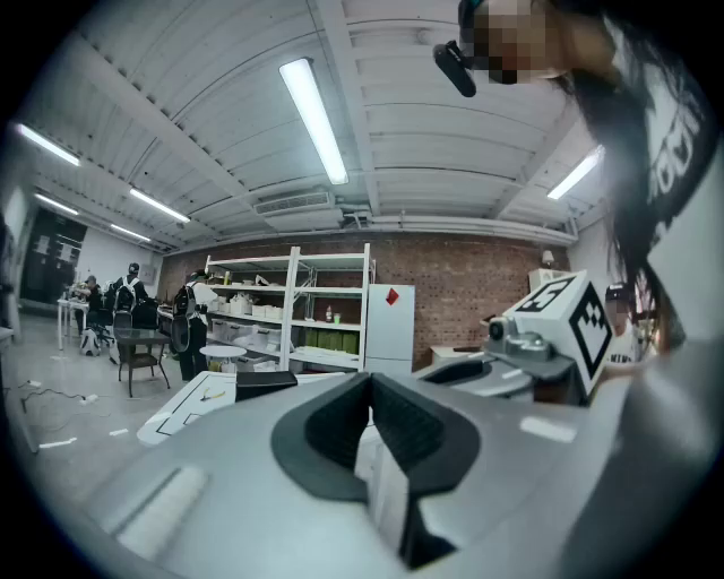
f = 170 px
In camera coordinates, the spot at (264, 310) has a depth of 2.13 m.
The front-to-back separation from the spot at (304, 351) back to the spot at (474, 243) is 0.49 m.
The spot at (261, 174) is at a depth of 1.87 m.
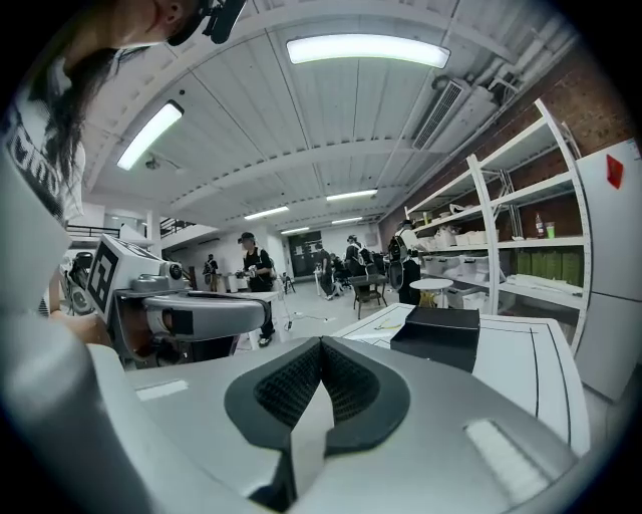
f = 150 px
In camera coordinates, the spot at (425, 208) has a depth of 2.68 m.
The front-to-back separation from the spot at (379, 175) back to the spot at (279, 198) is 0.60 m.
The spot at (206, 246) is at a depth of 4.69 m.
